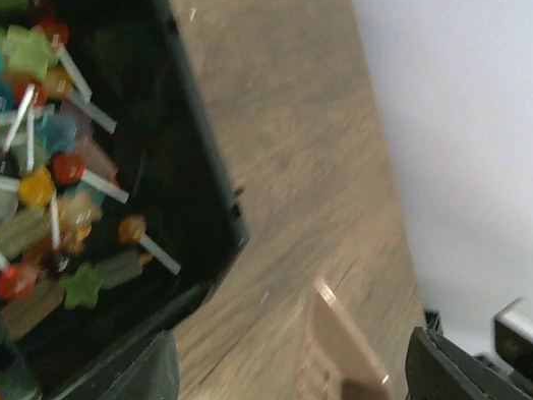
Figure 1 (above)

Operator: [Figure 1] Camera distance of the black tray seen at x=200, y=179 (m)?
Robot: I'd say 0.202 meters.
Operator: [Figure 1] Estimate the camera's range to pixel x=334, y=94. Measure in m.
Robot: About 0.457 meters.
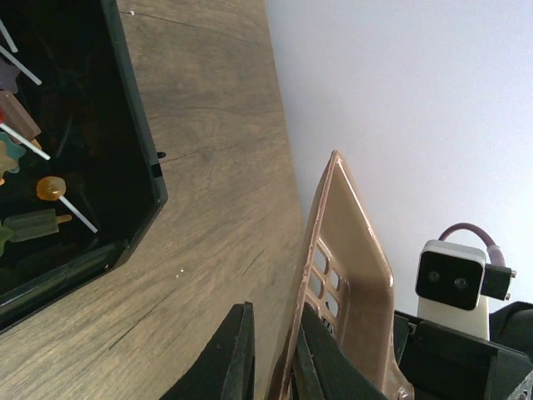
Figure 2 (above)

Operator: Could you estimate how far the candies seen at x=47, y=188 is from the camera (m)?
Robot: It's roughly 0.186 meters from the lens.
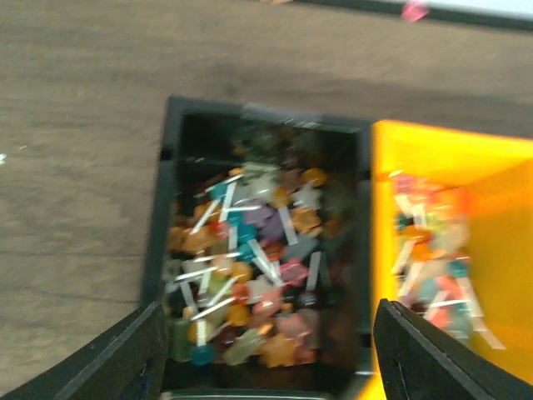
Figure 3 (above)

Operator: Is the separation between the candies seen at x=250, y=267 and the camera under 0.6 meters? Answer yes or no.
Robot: Yes
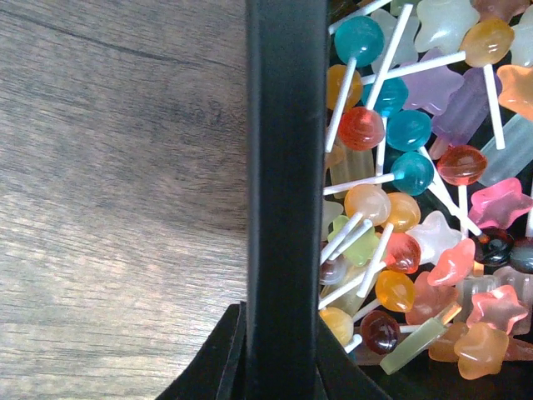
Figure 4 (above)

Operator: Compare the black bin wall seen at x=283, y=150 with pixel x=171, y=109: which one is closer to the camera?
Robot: Should be the black bin wall seen at x=283, y=150.
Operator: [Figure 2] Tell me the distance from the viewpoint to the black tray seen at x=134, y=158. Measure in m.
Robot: 0.173 meters, roughly.
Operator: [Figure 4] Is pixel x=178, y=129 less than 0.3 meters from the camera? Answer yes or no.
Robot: Yes
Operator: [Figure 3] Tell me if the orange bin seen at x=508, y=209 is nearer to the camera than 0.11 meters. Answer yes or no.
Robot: No
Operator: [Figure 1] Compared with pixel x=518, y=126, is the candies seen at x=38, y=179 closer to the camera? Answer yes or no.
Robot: Yes
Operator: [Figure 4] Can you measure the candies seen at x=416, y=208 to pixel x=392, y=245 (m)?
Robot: They're about 0.016 meters apart.
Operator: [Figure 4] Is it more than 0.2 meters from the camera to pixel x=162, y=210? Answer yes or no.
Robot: No
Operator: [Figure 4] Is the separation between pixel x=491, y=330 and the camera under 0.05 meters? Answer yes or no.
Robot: No
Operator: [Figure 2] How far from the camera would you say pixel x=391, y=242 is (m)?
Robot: Maybe 0.613 meters.
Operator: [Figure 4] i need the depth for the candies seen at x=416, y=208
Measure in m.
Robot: It's about 0.113 meters away.
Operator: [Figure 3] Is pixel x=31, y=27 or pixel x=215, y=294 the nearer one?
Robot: Pixel x=215, y=294, I think.
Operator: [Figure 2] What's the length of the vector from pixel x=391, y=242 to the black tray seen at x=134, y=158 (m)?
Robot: The distance is about 0.543 meters.
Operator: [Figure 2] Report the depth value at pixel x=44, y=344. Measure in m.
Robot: Estimated at 0.190 meters.
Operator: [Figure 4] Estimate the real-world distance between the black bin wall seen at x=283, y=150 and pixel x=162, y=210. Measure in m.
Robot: Straight line: 0.085 meters.
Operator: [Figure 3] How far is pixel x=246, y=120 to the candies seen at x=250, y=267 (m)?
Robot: approx 0.105 meters
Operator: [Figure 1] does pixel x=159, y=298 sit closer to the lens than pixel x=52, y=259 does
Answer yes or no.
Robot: No
